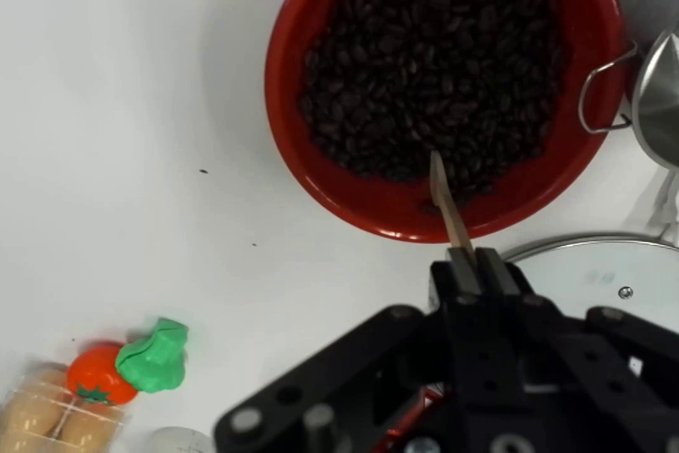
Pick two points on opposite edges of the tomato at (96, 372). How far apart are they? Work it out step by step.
Actual size ≈ 5.2 cm
Edges: (88, 347), (107, 402)
Apparent size = √((107 − 88)² + (402 − 347)²) = 58 px
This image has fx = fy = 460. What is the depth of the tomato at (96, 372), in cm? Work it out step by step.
Depth = focal length × actual size / apparent size = 460 × 5.2 / 58 = 41.2 cm
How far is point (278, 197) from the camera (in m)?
0.32
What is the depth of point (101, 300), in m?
0.39
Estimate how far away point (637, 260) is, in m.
0.33
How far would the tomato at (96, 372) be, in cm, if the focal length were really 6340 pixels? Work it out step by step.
Depth = focal length × actual size / apparent size = 6340 × 5.2 / 58 = 568.4 cm
